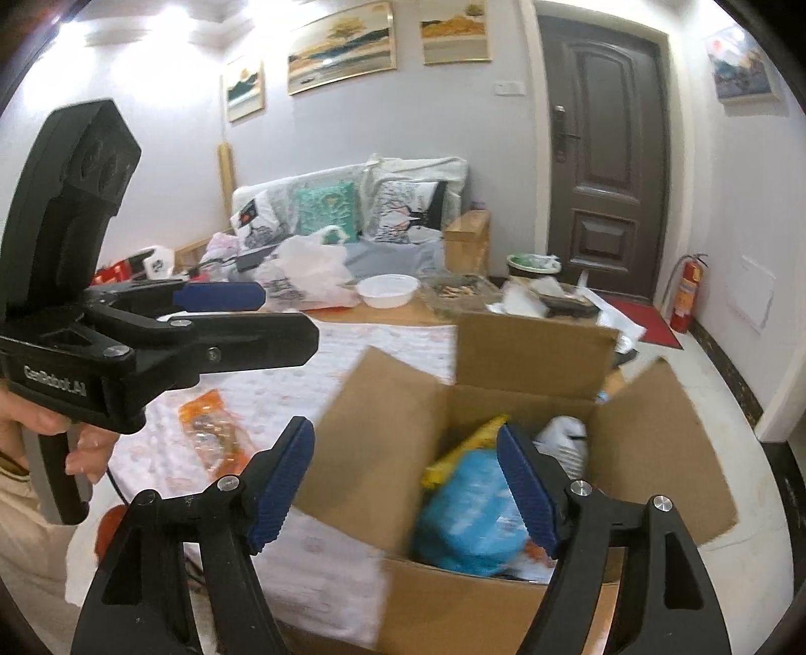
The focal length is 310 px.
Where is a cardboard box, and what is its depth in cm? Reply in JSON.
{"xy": [393, 419], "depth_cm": 21.3}
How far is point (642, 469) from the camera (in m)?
0.145
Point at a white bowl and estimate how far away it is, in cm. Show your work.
Location: (382, 292)
Endpoints: (357, 291), (415, 291)
Size in the image = 415 - 357 = 58 px
Real size ≈ 12.9 cm
Distance from the camera = focal length * real size / size in the image = 310 * 12.9 / 58 = 68.9 cm
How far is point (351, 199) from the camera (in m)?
1.684
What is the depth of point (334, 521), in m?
0.144
